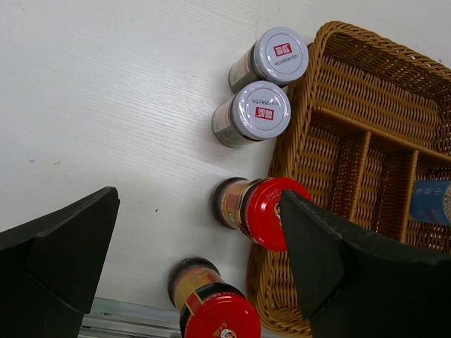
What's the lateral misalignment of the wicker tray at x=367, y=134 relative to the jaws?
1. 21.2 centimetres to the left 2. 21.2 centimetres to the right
2
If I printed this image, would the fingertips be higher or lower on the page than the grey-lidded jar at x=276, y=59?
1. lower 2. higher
1
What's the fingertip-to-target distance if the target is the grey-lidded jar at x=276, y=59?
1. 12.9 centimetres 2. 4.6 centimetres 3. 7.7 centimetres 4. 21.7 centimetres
4
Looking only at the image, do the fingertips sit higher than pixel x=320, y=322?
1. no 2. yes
2
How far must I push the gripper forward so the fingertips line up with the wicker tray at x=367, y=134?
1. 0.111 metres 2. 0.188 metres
2
